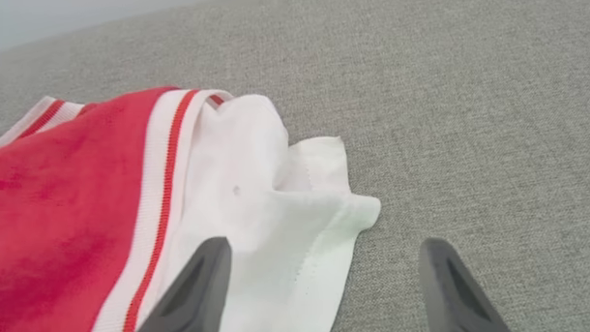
Report the depth value at point column 124, row 61.
Approximately 30.6 centimetres.
Who's closer to the camera, point column 415, row 104 or point column 72, row 140?
Point column 72, row 140.
Quick one: depth of point column 349, row 244?
Approximately 17.6 centimetres.
Quick one: point column 45, row 161 or point column 346, row 82, which is farther out from the camera?
Point column 346, row 82.
How far does the camera sit from point column 91, row 8?
Approximately 52.6 centimetres.
